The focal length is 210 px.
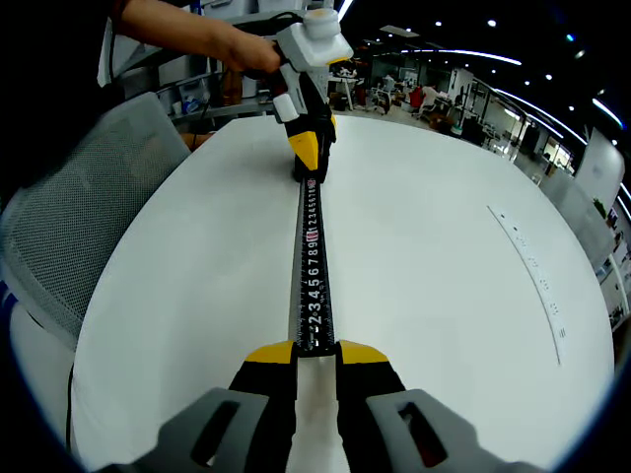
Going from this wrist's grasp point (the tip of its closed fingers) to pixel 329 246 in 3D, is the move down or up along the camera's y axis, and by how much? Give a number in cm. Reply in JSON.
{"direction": "up", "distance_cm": 5.9}

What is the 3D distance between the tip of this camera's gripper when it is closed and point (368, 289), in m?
0.061

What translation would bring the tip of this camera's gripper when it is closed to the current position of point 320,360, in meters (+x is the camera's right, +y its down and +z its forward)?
(-0.003, 0.018, 0.001)

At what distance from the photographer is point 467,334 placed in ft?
0.446

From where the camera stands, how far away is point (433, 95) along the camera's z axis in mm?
3370

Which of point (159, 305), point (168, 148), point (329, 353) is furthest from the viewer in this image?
point (168, 148)

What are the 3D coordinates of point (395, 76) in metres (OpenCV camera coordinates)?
(1.982, -4.357, 3.850)

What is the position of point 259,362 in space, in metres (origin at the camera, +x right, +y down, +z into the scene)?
(-0.027, 0.053, 0.080)

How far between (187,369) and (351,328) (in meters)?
0.129

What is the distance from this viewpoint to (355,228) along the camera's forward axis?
0.711ft

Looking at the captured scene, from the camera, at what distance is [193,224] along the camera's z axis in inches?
8.35

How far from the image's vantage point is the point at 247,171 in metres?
0.292

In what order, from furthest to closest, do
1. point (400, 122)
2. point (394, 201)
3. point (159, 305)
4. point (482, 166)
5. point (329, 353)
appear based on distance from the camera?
point (400, 122) → point (482, 166) → point (394, 201) → point (159, 305) → point (329, 353)

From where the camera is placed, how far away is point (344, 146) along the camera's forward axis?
0.374 metres

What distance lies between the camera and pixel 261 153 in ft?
1.124

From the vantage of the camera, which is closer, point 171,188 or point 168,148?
point 171,188

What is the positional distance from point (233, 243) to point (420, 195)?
25.4 cm

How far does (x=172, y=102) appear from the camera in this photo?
38.19 inches

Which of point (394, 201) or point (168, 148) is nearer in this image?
point (394, 201)

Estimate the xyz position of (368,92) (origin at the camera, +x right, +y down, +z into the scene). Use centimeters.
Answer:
(107.7, -336.2, 364.2)

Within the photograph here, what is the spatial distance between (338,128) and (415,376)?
0.510 metres

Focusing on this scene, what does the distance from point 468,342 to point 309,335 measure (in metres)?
0.139

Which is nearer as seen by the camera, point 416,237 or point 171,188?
point 416,237

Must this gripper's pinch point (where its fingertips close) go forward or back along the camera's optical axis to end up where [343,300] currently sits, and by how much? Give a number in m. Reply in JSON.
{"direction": "forward", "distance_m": 0.035}

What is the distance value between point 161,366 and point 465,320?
0.854ft

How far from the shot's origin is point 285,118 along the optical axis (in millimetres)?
188

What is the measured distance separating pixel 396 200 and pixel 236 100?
3.661 feet
